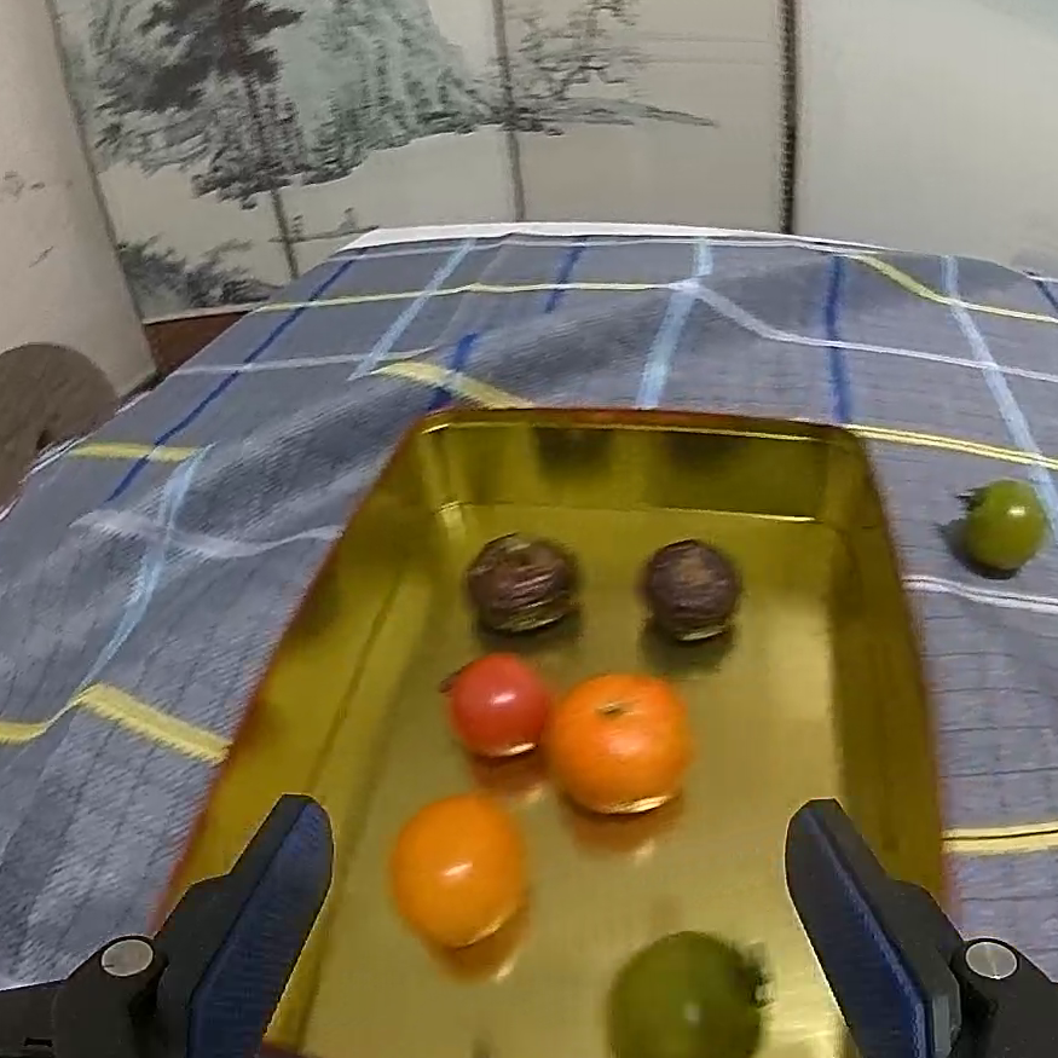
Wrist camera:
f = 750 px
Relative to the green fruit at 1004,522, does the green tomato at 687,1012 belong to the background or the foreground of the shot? The foreground.
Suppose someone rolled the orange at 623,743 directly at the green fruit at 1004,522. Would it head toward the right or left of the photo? Right.
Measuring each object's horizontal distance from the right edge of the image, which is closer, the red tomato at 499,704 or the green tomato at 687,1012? The green tomato.
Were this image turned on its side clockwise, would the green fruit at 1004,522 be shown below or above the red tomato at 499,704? Below.
